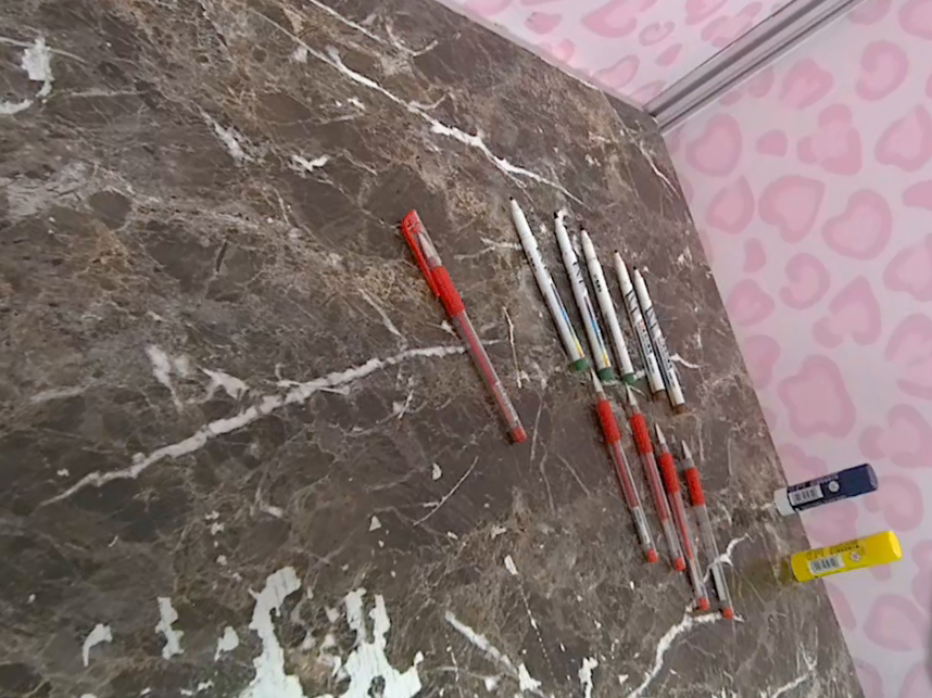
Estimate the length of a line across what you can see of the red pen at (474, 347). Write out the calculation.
Actual size ≈ 14.8 cm
Edges: (406, 216), (523, 441)
Apparent size = sqrt((523 - 406)^2 + (441 - 216)^2) = 254 px
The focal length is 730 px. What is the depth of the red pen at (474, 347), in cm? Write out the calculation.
Depth = focal length * actual size / apparent size = 730 * 14.8 / 254 = 42.5 cm
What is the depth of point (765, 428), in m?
0.792
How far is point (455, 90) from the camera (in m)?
0.557
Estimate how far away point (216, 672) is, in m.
0.275
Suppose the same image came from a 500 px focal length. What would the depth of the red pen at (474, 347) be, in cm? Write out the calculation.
Depth = focal length * actual size / apparent size = 500 * 14.8 / 254 = 29.1 cm
